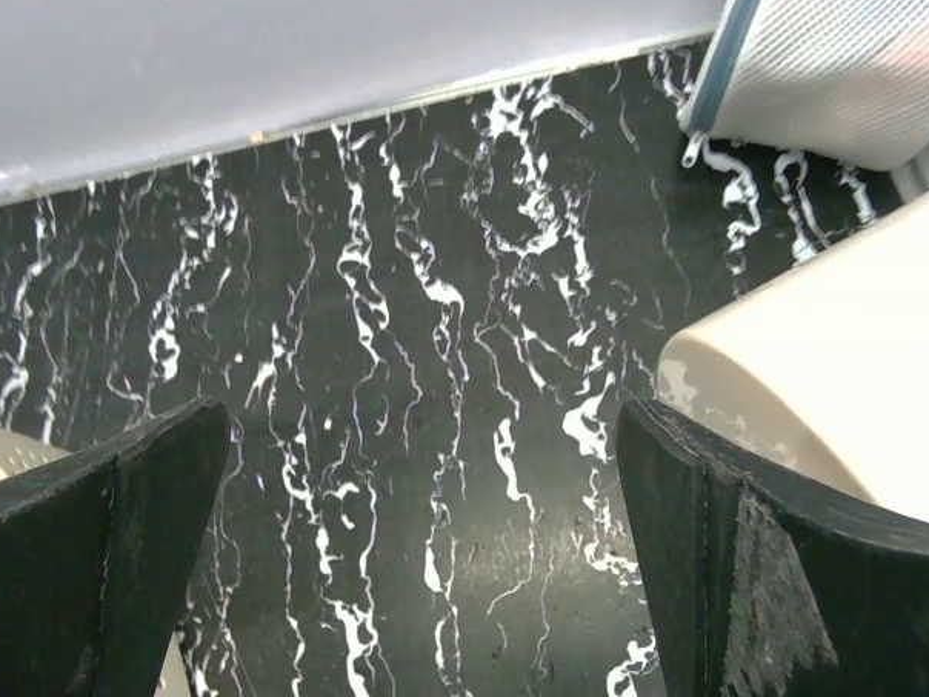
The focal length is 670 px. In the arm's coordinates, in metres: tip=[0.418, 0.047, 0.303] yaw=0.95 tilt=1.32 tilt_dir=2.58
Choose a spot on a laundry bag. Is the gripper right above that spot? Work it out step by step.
Laundry bag: pixel (866, 51)
Spot straight below the gripper: (537, 557)
Gap right in the picture ≈ 0.202 m
Gap up in the picture ≈ 0.234 m
Picture right, in the arm's axes = (cos(yaw), sin(yaw)) = (cos(0.95), sin(0.95)) = (0.582, 0.813)
Picture up, in the arm's axes = (-sin(yaw), cos(yaw)) = (-0.813, 0.582)
Move = gap right · picture right + gap up · picture up = 0.202 · (0.582, 0.813) + 0.234 · (-0.813, 0.582) = (-0.073, 0.300) m
New position = tip + move = (0.418, 0.047) + (-0.073, 0.300) = (0.345, 0.347) m
Length of the move = √((-0.073)² + 0.300²) = 0.309 m
Lined up (within 0.02 m)? 0.309 ≥ 0.02, so no
